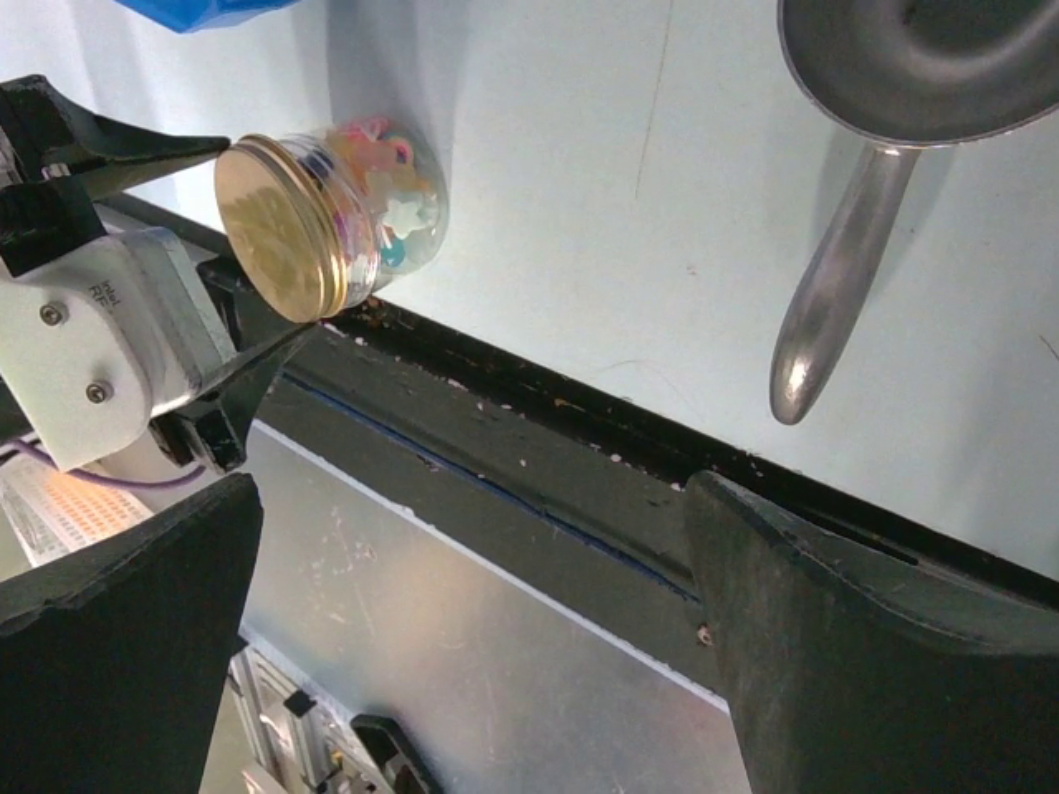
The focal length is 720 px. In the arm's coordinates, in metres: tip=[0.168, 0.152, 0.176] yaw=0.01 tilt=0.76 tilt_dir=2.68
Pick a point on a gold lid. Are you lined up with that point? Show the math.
Gold lid: at (273, 207)
Spot straight below the gripper: (775, 254)
Offset right in the picture ≈ -0.189 m
Offset up in the picture ≈ 0.001 m
Picture right, in the arm's axes = (cos(yaw), sin(yaw)) = (cos(0.01), sin(0.01)) = (1.000, 0.010)
Picture up, in the arm's axes = (-sin(yaw), cos(yaw)) = (-0.010, 1.000)
Move = offset right * picture right + offset up * picture up = -0.189 * (1.000, 0.010) + 0.001 * (-0.010, 1.000) = (-0.189, -0.001) m
Goal = tip + move = (0.168, 0.152) + (-0.189, -0.001) = (-0.021, 0.151) m
Distance to move = sqrt((-0.189)^2 + (-0.001)^2) = 0.189 m
Lined up (within 0.02 m)? 0.189 >= 0.02, so no
